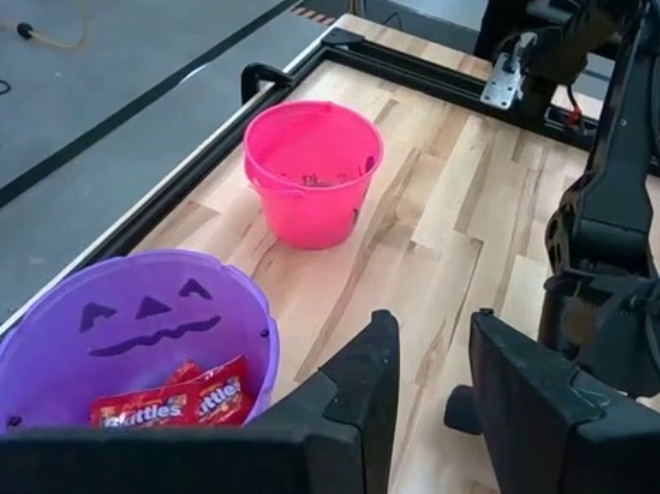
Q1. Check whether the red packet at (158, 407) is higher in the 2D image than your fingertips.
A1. no

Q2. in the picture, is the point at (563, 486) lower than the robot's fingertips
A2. yes

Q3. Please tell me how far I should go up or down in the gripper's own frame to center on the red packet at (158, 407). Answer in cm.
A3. 19.3 cm down

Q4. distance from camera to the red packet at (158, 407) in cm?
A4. 37.4 cm

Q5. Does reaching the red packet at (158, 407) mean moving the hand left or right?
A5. left

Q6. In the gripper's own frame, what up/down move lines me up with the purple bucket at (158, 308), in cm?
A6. 12.1 cm down

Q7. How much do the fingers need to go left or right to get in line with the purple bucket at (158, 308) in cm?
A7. 20.9 cm to the left

